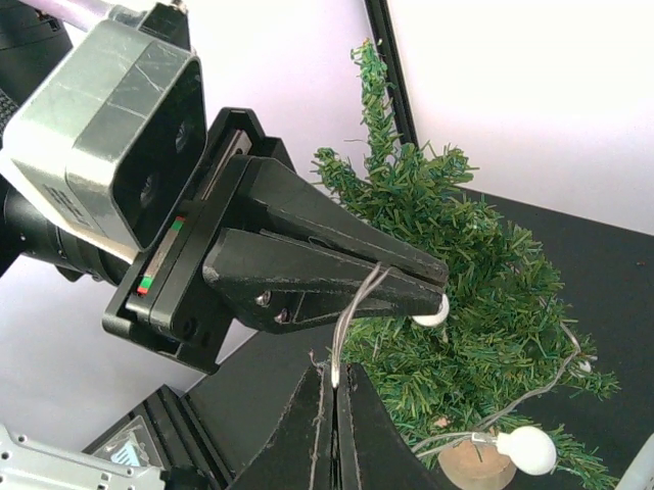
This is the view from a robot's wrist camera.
(1) For the log: distance between the point at (598, 443) and the point at (613, 299)? Answer in centimetres. Answer in a sentence.
Solution: I'd say 22.4 centimetres.
(2) The point at (274, 272) or the point at (598, 443), which one's closer? Tell me briefly.
Solution: The point at (274, 272).
(3) Please verify whether the lens is less than 100 centimetres from the point at (556, 140).
Solution: yep
(4) Estimate depth: the point at (613, 299). Answer in centimetres. Answer in a sentence.
Solution: I'd say 58.3 centimetres.
(5) How far apart are the point at (508, 236) and the point at (55, 110) in real space, point to point? Answer in centimetres. Tell me briefly.
Solution: Roughly 29.7 centimetres.
